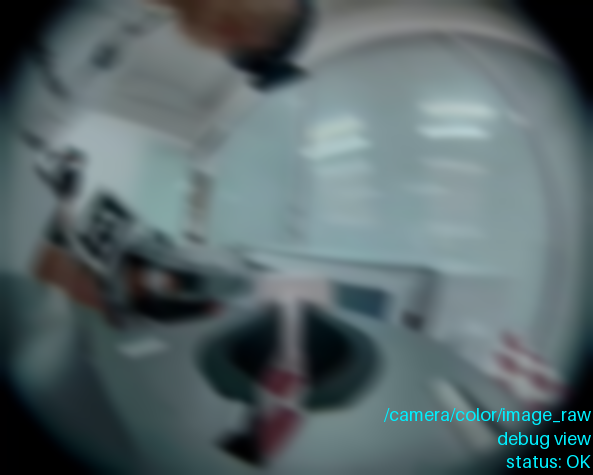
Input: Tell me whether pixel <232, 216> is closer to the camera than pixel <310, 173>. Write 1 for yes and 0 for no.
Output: 0
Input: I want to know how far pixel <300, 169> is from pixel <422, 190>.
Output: Around 531 mm.
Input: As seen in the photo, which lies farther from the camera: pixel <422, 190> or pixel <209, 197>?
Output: Pixel <209, 197>, it's more distant.
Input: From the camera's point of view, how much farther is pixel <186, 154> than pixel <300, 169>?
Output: 1257 mm, approximately.
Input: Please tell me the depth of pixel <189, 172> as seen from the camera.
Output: Close to 2003 mm.
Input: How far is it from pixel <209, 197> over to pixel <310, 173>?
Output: Estimated: 1242 mm.
